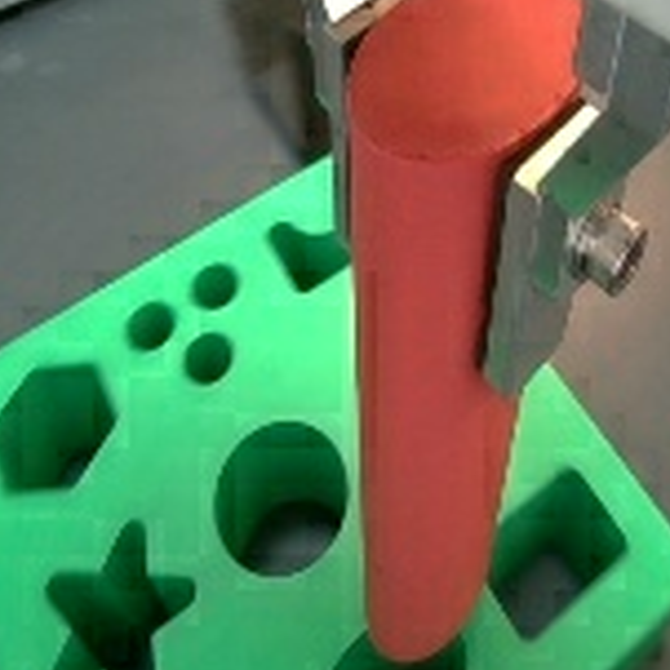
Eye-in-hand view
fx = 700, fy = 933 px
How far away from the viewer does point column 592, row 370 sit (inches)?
~13.7 in
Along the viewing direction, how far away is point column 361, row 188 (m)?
~0.124 m
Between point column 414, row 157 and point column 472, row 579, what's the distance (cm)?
~11.7 cm
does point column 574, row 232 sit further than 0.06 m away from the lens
yes
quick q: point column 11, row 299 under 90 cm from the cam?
yes
